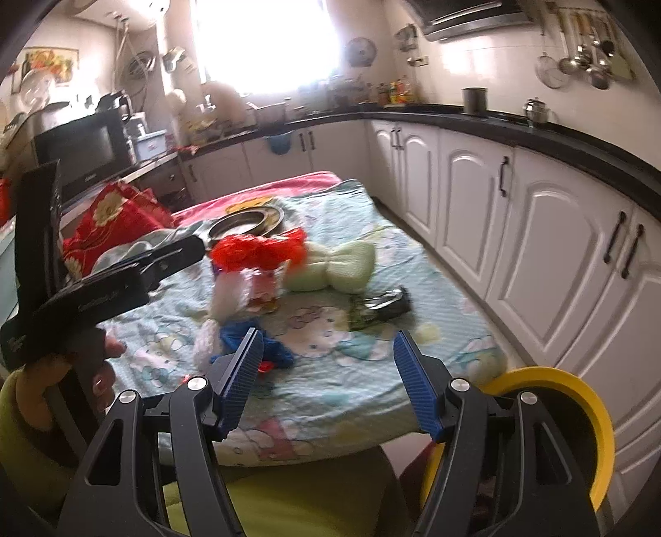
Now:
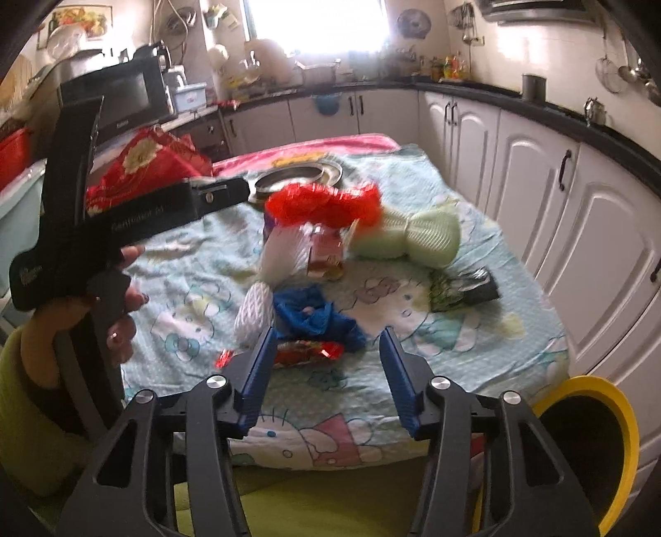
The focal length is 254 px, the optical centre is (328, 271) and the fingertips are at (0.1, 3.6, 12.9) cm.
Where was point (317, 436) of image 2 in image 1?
[259, 434]
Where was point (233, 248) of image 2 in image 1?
[191, 292]
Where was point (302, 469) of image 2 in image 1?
[253, 465]
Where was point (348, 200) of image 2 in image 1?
[275, 246]
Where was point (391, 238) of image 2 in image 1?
[313, 273]
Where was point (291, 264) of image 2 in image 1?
[235, 303]
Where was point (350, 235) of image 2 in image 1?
[282, 274]
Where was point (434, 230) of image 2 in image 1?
[351, 261]
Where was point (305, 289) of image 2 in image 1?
[245, 322]
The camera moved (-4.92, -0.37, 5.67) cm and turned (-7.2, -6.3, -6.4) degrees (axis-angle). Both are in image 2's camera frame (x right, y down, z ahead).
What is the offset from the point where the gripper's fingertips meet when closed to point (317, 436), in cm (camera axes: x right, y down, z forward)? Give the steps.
Match in image 1: (259, 434)
Lens distortion: too large to triangulate
Estimated depth ≈ 15.9 cm
Right of the camera ≈ -0.8 cm
Down from the camera ≈ 12.2 cm
From the fingertips = (right, down, depth) − fingertips = (-0.8, 12.2, 15.9) − (0.1, 3.6, 12.9) = (-0.9, 8.6, 3.0) cm
Between the fingers? no
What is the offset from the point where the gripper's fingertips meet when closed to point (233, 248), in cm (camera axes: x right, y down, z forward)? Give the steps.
Match in image 1: (191, 292)
Lens distortion: too large to triangulate
Estimated depth ≈ 34.3 cm
Right of the camera ≈ -13.6 cm
Down from the camera ≈ -3.2 cm
From the fingertips = (right, down, depth) − fingertips = (-13.6, -3.2, 34.3) − (0.1, 3.6, 12.9) = (-13.7, -6.8, 21.4) cm
Between the fingers? no
